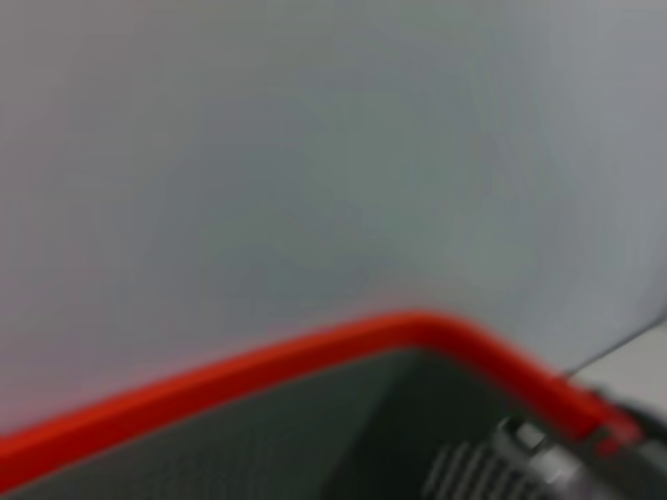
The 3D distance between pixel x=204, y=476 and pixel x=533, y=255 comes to 283 millimetres.
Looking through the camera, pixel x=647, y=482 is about 322 millimetres away.
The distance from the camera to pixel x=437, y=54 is 314 millimetres.
